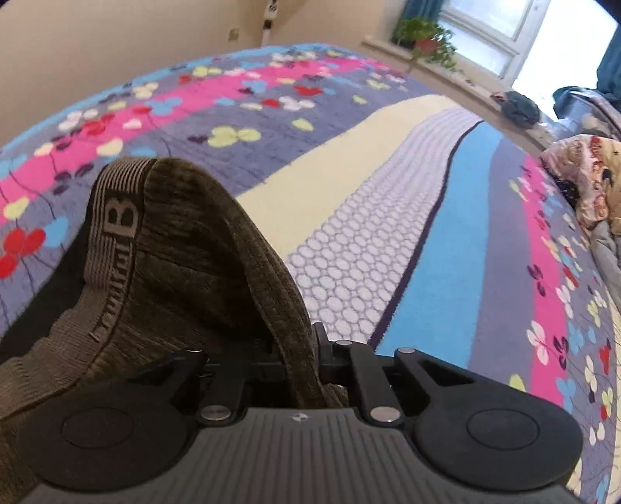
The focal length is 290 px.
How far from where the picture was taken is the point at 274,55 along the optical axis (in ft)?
2.351

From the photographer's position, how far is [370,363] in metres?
0.085

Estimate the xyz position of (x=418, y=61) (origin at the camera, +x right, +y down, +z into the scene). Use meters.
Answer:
(0.672, -1.146, 1.286)

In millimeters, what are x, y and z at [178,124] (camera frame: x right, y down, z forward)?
(-187, -205, 376)

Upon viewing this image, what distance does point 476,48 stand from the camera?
4.928 ft

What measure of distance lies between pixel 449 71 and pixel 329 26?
803 millimetres

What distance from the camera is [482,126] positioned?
852 millimetres

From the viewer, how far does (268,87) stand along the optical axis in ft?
1.744

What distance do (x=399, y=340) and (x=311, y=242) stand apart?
12.9cm

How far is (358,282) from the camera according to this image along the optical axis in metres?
0.274

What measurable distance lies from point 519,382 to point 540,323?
0.132 meters

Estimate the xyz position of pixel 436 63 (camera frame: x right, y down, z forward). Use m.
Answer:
(0.854, -1.248, 1.377)

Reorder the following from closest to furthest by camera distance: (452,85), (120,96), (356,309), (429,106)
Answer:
(356,309) → (120,96) → (429,106) → (452,85)

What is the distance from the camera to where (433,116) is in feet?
2.296

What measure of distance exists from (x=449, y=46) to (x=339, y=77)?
4.484ft

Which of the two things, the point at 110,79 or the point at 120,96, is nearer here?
the point at 120,96

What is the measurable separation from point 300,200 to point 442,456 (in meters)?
0.305

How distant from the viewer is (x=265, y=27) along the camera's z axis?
1354 millimetres

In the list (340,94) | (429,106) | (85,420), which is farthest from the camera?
(429,106)

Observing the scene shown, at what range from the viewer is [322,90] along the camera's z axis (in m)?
0.584

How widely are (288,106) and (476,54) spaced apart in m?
2.208

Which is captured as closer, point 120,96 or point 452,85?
point 120,96

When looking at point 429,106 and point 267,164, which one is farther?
point 429,106
